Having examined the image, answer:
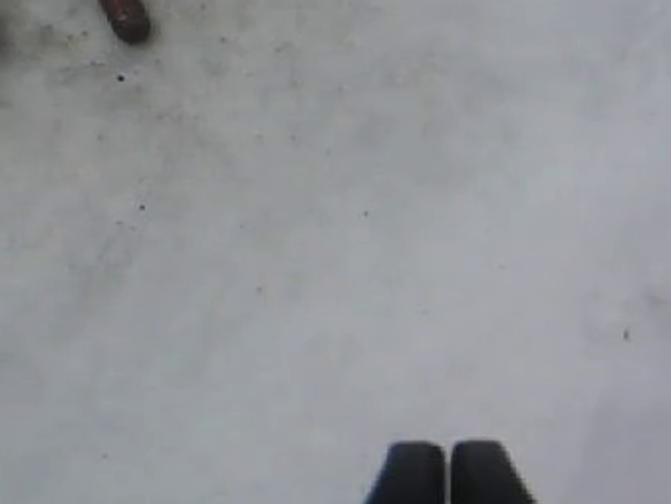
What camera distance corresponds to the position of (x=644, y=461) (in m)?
0.188

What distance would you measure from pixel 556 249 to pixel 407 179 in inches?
1.56

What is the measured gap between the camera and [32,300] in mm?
220

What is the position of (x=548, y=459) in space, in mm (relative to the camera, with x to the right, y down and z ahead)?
(42, 41, 190)

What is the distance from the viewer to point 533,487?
0.615 feet

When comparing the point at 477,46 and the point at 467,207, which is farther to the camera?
the point at 477,46

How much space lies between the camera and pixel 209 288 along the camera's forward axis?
0.717 ft

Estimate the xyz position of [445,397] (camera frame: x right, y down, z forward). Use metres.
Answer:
(0.023, 0.030, 0.199)

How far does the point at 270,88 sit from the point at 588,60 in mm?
83

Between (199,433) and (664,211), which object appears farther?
(664,211)

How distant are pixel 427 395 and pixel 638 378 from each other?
4.4cm

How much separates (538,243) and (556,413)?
4.2 cm

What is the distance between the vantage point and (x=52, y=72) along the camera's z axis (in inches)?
10.16

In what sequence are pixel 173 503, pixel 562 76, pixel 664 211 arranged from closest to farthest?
pixel 173 503, pixel 664 211, pixel 562 76

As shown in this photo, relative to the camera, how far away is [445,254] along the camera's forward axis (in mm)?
219

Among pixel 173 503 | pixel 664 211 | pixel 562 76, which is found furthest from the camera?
pixel 562 76

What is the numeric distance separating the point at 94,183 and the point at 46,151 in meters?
0.016

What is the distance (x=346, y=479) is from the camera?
0.630 feet

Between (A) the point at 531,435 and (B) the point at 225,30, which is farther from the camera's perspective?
(B) the point at 225,30

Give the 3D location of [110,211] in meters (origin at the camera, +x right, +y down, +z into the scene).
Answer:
(-0.051, -0.009, 0.232)

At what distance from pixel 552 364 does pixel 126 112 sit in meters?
0.123

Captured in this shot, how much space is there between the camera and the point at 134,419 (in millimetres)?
203

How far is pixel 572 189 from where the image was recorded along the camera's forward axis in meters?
0.226
